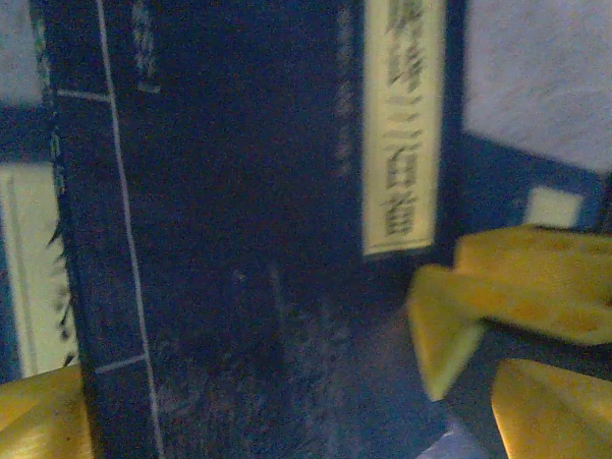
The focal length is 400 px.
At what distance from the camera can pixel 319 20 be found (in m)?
0.111

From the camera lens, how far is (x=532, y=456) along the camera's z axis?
7.6 centimetres

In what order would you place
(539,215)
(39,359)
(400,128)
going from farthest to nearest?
(539,215) → (400,128) → (39,359)

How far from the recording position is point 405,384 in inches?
5.55

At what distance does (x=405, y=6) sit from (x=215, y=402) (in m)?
0.129

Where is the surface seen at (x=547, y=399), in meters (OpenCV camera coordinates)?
(0.044, 0.031, 0.071)

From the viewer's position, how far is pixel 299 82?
0.364 feet

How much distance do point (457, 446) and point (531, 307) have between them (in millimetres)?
105

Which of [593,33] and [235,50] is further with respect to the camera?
[593,33]

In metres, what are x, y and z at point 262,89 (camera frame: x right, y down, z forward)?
(-0.012, -0.037, 0.106)

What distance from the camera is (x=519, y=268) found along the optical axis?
0.141 metres

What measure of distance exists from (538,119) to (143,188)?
18.7cm

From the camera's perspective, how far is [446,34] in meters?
0.131

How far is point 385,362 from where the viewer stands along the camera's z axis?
0.441ft

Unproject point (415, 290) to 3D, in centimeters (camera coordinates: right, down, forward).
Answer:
(3.8, 2.1, 13.6)

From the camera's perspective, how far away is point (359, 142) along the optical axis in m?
0.122

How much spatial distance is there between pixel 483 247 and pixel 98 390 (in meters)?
0.132

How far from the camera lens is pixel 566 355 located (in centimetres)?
9.2

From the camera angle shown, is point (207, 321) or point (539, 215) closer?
point (207, 321)

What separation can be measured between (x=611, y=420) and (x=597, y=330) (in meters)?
0.038

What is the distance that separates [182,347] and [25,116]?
0.066m

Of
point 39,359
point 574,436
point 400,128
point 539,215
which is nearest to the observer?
point 574,436

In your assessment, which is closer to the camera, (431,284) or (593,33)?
(431,284)
